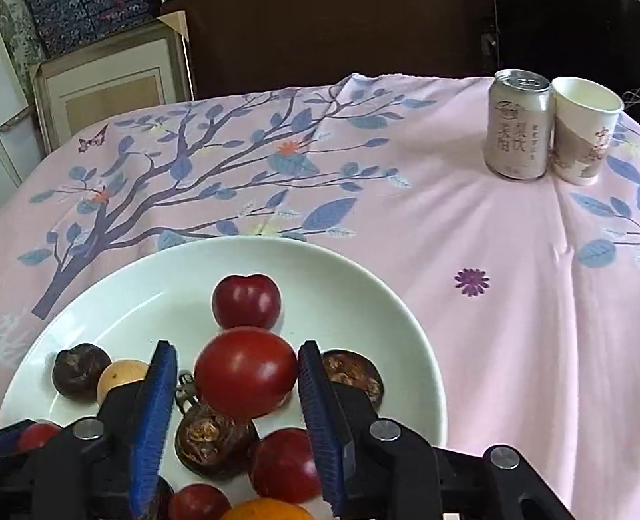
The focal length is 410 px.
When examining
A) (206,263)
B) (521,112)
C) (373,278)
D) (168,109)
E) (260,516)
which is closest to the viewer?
(260,516)

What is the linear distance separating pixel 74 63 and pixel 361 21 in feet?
3.07

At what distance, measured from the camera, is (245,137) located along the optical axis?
0.47 m

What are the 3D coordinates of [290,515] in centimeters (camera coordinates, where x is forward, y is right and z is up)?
(13.8, -0.7, -9.9)

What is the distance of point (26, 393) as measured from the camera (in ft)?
0.67

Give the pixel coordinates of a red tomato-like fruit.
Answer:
(246, 371)

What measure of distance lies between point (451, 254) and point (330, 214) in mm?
109

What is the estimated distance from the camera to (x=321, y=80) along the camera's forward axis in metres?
1.07

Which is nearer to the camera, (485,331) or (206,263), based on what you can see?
(485,331)

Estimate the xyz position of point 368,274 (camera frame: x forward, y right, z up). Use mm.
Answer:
(239, 29, -9)

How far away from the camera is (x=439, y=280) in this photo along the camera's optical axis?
0.918ft

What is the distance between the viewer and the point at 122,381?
7.55 inches

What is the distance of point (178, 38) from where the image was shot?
3.275 ft

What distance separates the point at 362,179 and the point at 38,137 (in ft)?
4.78

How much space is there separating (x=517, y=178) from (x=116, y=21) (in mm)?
1338

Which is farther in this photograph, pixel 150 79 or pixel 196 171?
pixel 150 79

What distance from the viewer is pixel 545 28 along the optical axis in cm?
79.0

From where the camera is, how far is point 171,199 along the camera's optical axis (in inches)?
15.53
